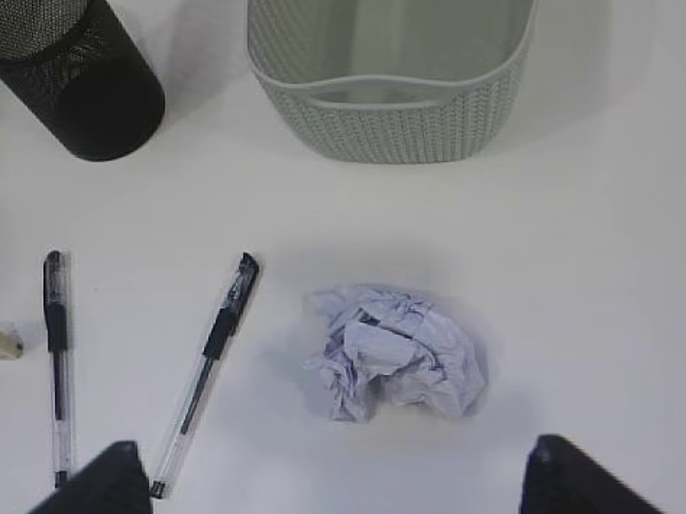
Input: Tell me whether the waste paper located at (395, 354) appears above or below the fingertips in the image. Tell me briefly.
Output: In the image, the waste paper located at (395, 354) is above the fingertips.
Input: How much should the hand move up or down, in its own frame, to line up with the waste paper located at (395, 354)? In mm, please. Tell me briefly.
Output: The gripper should go 93 millimeters down.
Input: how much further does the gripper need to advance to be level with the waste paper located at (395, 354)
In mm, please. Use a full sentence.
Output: Along the gripper's pointing direction, the waste paper located at (395, 354) lies ahead of the fingertips by 212 millimeters.
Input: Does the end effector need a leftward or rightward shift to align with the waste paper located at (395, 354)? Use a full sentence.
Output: In the photo, the waste paper located at (395, 354) is found to the right of the gripper.
